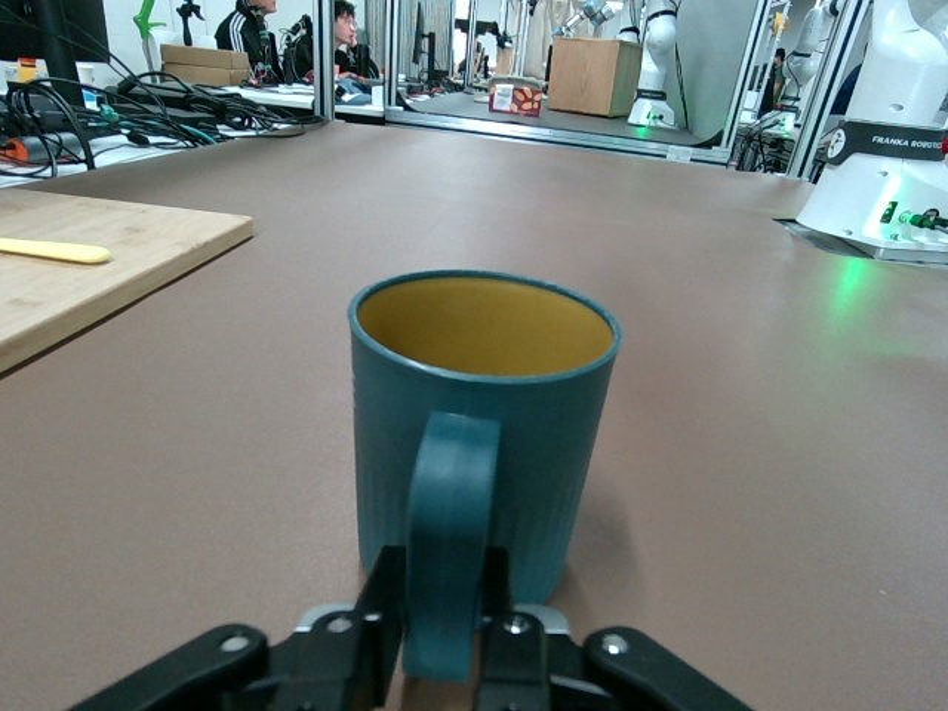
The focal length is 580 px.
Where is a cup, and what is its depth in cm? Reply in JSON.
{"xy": [459, 440], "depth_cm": 13.2}
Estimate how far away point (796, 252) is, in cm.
69.3
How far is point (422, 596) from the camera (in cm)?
13.1
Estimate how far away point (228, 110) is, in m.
1.197
